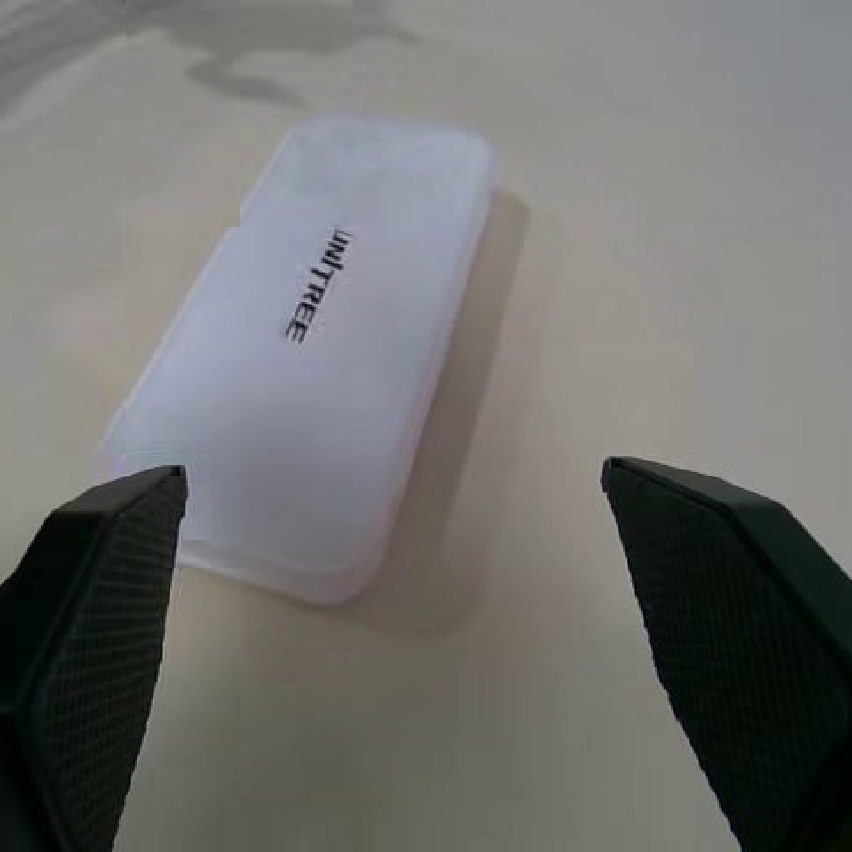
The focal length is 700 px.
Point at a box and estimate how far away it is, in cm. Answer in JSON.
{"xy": [327, 400], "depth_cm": 17.1}
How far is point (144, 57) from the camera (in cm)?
30.8
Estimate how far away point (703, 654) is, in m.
0.075
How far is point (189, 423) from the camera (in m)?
0.167
